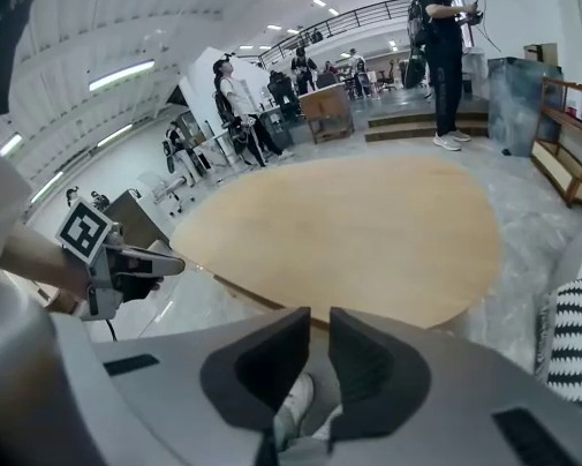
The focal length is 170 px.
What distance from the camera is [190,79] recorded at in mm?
2893

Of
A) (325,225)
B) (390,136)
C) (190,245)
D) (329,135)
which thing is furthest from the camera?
(329,135)

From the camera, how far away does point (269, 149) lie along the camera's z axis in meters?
2.340

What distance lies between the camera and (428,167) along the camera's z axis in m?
0.308

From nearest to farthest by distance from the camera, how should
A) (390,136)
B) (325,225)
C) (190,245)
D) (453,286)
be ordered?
(453,286), (325,225), (190,245), (390,136)

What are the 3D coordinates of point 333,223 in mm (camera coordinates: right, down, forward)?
(77, -18, 309)

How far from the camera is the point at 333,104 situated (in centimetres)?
192.5

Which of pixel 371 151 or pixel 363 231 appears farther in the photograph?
pixel 371 151

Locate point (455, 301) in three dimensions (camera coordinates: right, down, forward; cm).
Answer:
(17.0, 7.6, 13.1)

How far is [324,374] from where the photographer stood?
0.477m

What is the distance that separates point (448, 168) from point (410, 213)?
185 millimetres

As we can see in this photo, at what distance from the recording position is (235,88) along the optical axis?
1591mm

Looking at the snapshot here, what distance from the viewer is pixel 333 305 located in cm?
19.7

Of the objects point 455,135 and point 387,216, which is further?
point 455,135

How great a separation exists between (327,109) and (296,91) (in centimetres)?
174.0

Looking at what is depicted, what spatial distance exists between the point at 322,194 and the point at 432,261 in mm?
279

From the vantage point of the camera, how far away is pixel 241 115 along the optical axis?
5.699ft

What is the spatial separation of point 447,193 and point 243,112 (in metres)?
2.132

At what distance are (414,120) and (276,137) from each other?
7.548ft

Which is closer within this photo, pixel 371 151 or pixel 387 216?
pixel 387 216

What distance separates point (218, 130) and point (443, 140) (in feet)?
14.368

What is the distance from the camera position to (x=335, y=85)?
1.750 m

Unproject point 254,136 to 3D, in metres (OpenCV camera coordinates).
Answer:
(-0.459, -1.127, 1.900)
